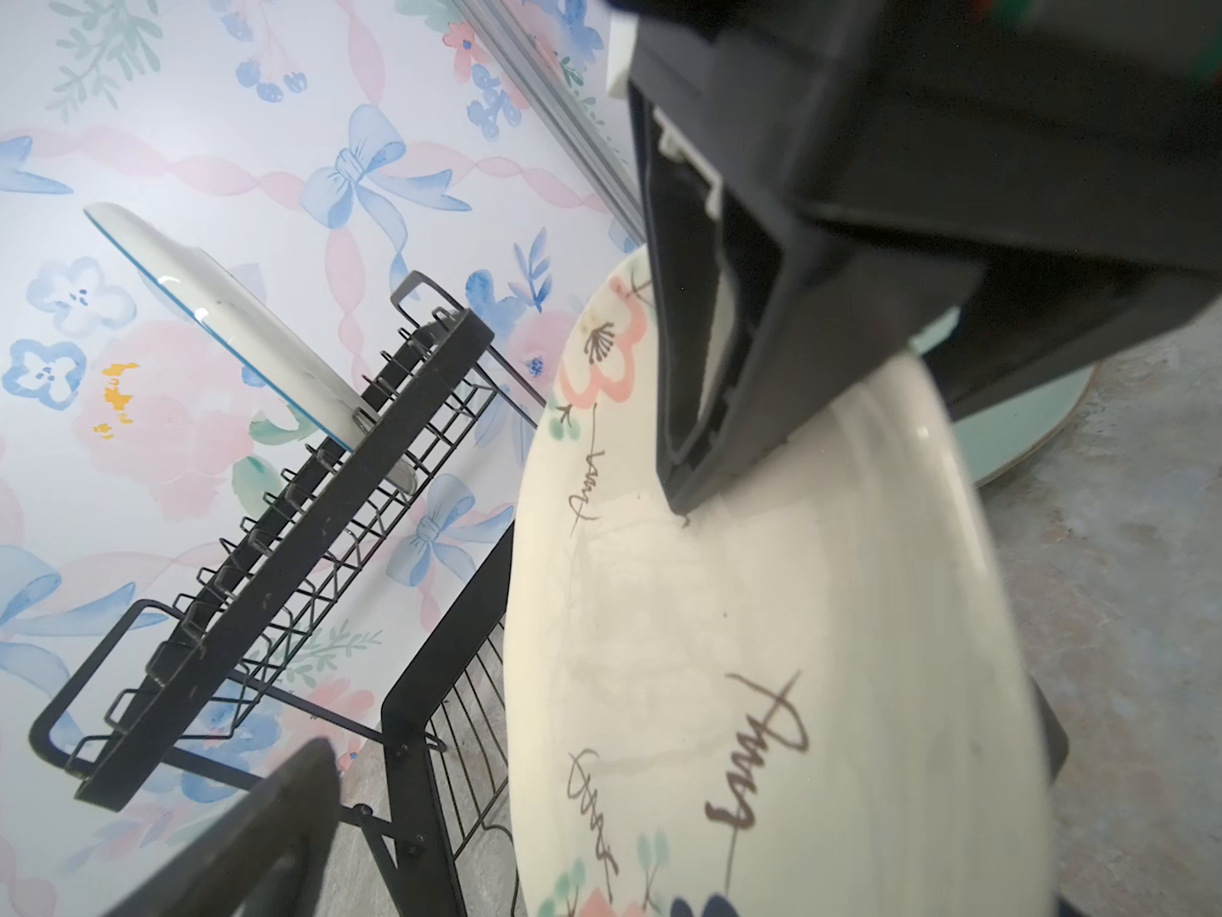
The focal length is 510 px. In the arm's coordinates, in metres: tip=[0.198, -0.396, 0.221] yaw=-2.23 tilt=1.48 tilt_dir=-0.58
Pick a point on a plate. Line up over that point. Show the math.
Plate: at (202, 288)
Spot straight below the gripper: (677, 824)
Offset right in the picture ~ -0.095 m
Offset up in the picture ~ 0.170 m
Picture right, in the arm's axes = (cos(yaw), sin(yaw)) = (cos(-2.23), sin(-2.23)) = (-0.612, -0.790)
Picture up, in the arm's axes = (-sin(yaw), cos(yaw)) = (0.790, -0.612)
Move = offset right * picture right + offset up * picture up = -0.095 * (-0.612, -0.790) + 0.170 * (0.790, -0.612) = (0.192, -0.029) m
New position = tip + move = (0.198, -0.396) + (0.192, -0.029) = (0.390, -0.425) m
Length of the move = sqrt(0.192**2 + (-0.029)**2) = 0.194 m
Already lined up (within 0.02 m)? 0.194 >= 0.02, so no
